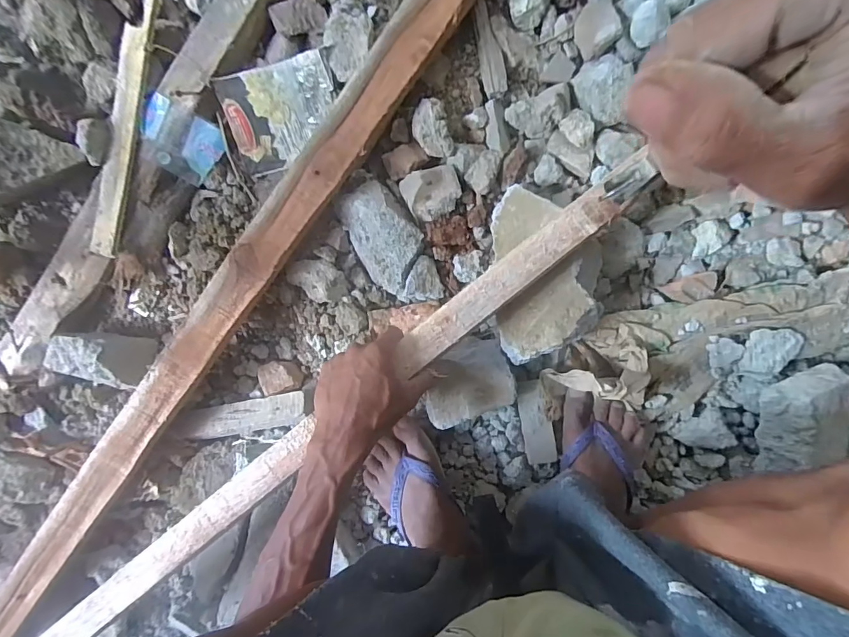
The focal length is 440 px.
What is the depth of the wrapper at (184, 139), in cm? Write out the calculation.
Endpoints: (148, 103), (220, 160)
Actual size ≈ 11.4 cm
Apparent size = √((220 − 148)² + (160 − 103)²) = 92 px
Depth = focal length × actual size / apparent size = 440 × 11.4 / 92 = 54.5 cm
